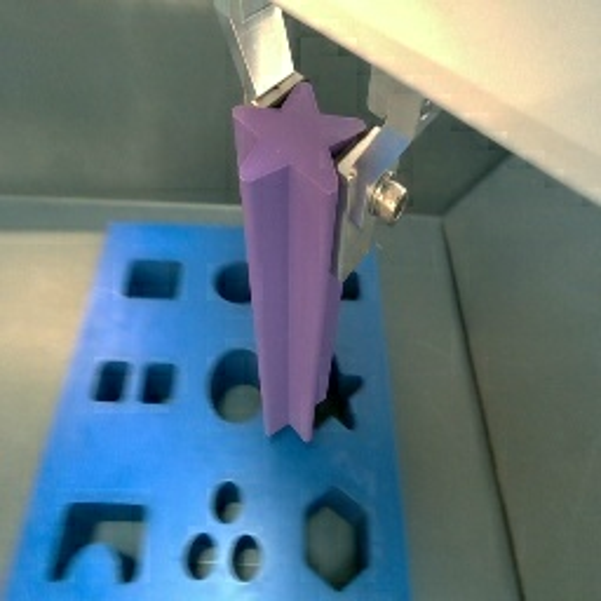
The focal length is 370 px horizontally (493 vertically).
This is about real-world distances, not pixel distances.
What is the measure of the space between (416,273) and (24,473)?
36.4 centimetres

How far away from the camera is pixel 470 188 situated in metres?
0.385

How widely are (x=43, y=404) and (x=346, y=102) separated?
32.9 cm

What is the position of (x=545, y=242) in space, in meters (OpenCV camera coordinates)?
(0.210, -0.036, 0.303)

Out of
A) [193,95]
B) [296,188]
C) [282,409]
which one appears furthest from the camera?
[193,95]

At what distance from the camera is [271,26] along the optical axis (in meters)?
0.123

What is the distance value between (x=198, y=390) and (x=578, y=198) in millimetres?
317

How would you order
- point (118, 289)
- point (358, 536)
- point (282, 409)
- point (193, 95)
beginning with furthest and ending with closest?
point (193, 95) → point (118, 289) → point (358, 536) → point (282, 409)

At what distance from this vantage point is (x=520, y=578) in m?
0.259

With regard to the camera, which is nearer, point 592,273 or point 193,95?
point 592,273

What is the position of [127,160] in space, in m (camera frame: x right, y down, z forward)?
(-0.171, -0.108, 0.376)

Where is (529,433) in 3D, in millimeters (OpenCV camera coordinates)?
(179, 76, 276)

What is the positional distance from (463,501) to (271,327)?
8.50 inches

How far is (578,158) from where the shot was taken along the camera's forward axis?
6.5cm

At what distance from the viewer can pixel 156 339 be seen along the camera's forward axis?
0.893ft

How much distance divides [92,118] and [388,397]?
0.333 metres

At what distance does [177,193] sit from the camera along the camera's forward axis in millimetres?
397

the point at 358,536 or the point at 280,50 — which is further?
the point at 358,536

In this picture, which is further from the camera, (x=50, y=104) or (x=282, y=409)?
(x=50, y=104)

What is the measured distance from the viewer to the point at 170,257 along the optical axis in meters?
0.305

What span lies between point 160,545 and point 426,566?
183 millimetres

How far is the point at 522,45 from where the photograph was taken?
0.217ft

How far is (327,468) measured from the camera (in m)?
0.239
